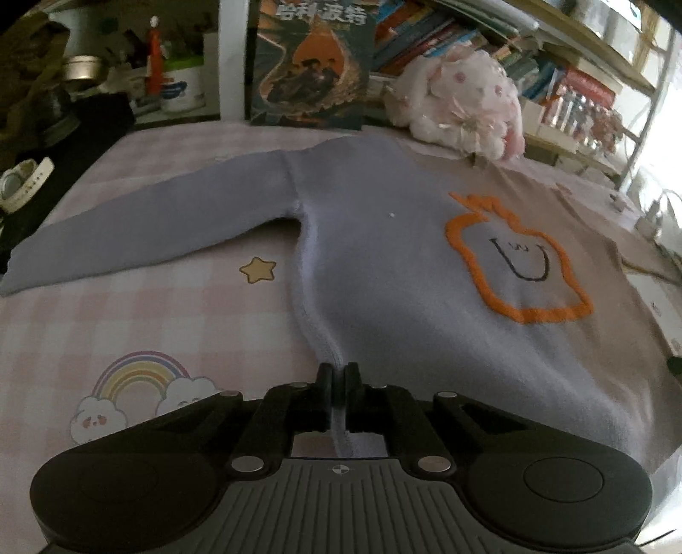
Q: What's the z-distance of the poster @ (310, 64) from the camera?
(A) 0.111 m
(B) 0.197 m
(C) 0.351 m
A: C
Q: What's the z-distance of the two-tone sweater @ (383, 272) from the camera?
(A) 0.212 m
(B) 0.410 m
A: A
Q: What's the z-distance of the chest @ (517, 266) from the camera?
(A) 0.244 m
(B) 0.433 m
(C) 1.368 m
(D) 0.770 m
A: A
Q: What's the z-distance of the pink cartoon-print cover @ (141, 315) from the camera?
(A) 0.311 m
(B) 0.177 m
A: B
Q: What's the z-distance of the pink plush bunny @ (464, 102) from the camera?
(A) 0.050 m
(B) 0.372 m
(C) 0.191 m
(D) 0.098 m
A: B
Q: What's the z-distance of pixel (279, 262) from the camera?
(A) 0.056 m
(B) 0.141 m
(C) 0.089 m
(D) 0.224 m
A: D
